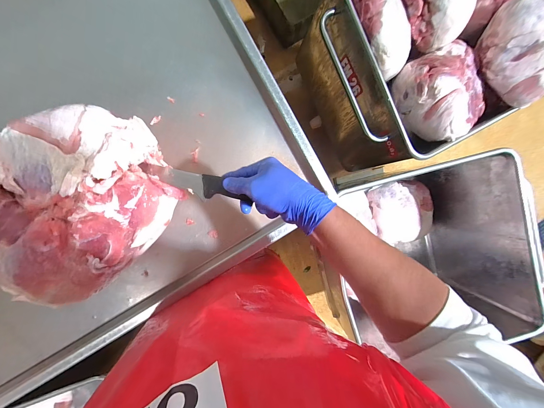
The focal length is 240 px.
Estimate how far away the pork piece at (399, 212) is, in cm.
117.9
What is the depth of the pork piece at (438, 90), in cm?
74.3
